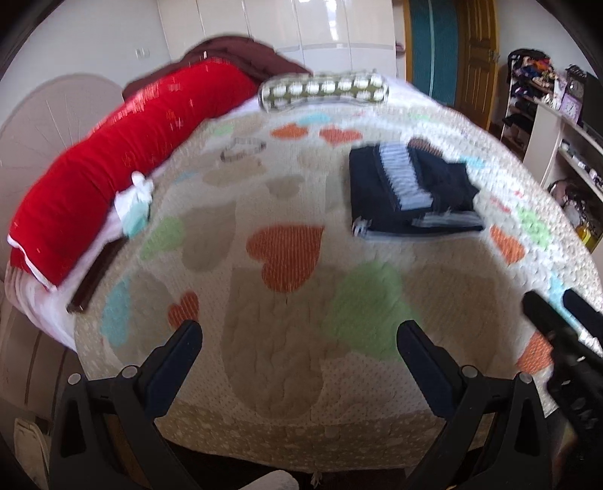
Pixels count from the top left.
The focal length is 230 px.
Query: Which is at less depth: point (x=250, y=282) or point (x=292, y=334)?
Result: point (x=292, y=334)
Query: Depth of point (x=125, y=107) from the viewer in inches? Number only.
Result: 15.9
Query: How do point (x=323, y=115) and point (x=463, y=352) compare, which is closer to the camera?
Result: point (x=463, y=352)
